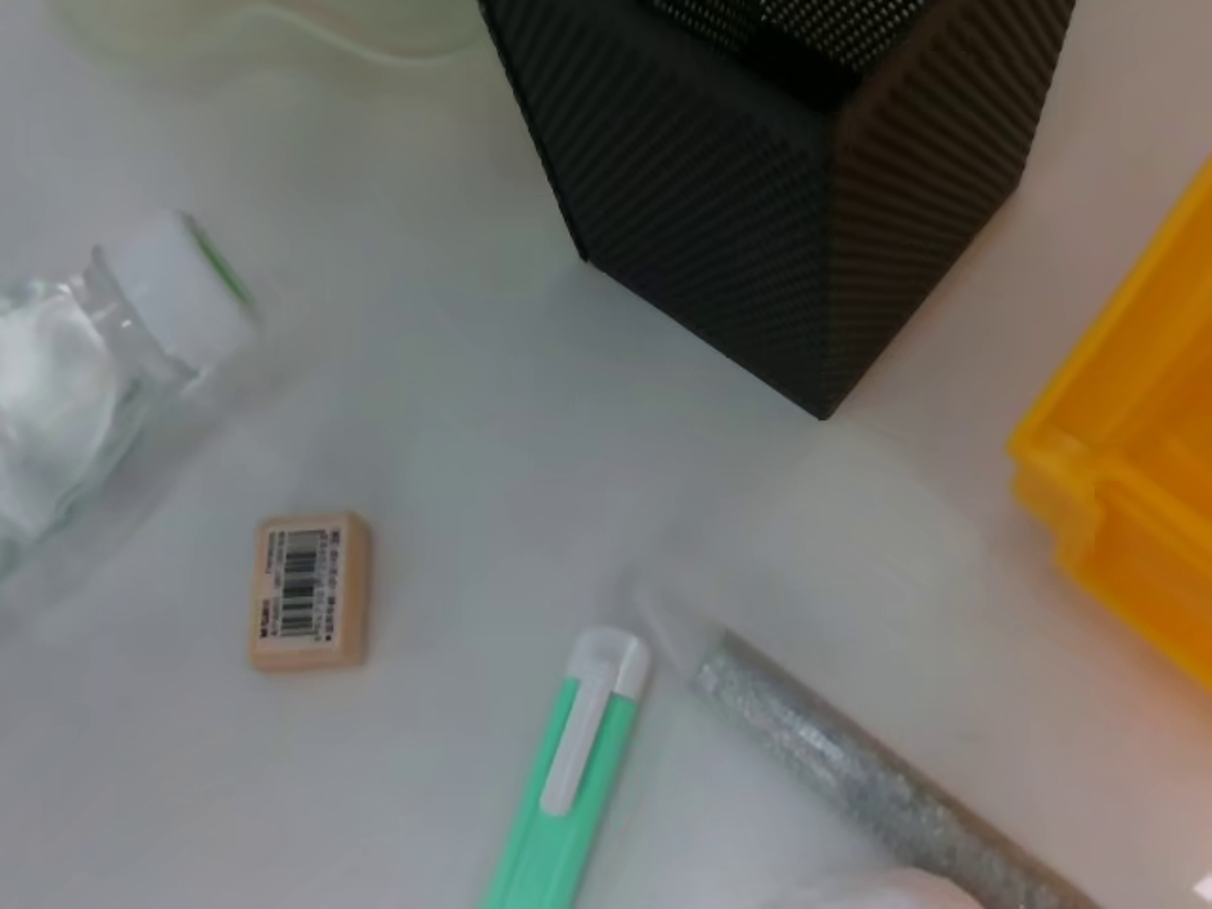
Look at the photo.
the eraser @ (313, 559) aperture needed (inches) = 1
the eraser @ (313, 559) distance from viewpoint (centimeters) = 24
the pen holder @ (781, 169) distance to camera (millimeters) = 161
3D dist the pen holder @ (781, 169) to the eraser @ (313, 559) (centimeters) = 13
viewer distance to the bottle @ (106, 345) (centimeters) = 25
